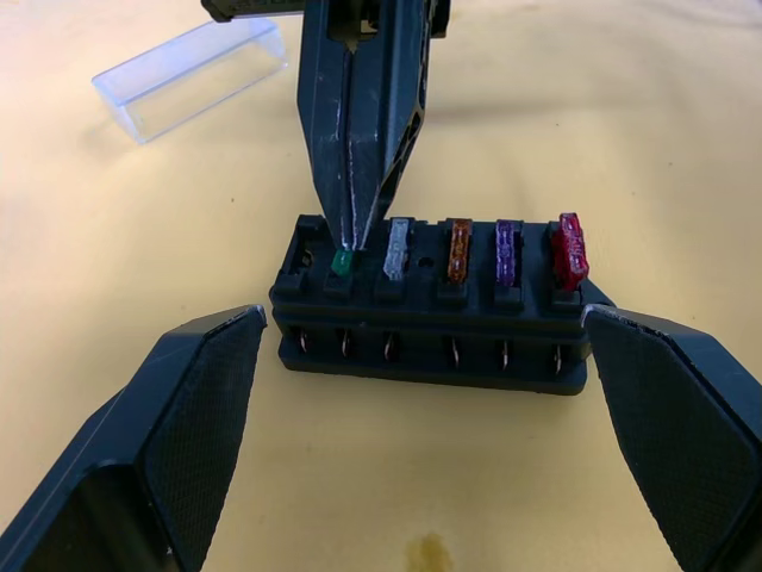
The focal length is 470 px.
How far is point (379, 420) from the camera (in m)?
0.142
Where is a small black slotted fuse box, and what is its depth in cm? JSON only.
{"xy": [450, 303], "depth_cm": 12.9}
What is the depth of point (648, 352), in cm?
7.7
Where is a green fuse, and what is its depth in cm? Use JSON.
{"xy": [342, 259], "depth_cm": 13.5}
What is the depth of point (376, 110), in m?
0.115
